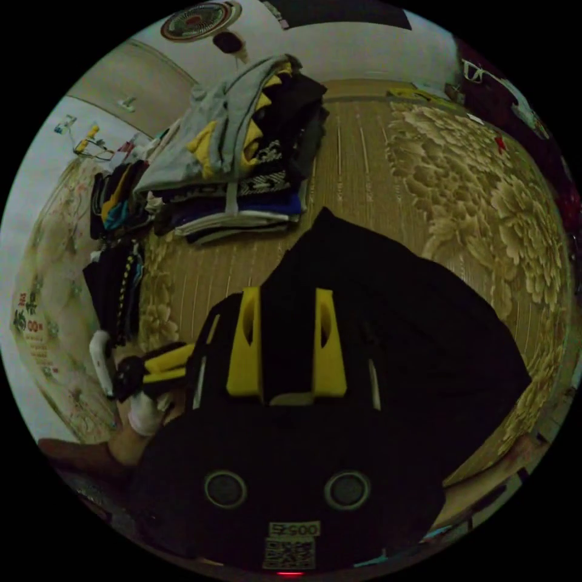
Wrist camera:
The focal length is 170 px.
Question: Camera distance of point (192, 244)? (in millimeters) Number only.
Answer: 396

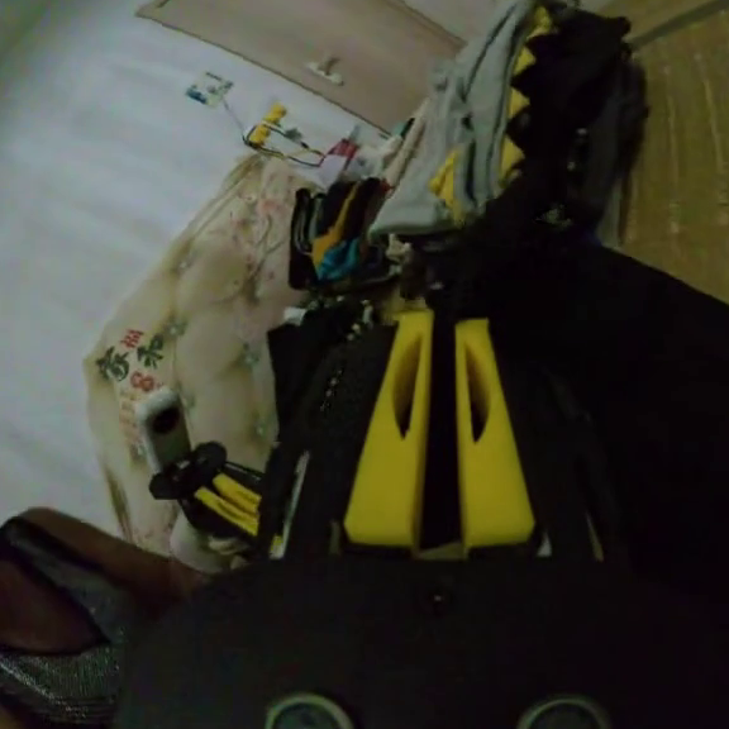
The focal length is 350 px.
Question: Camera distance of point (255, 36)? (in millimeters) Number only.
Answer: 1379

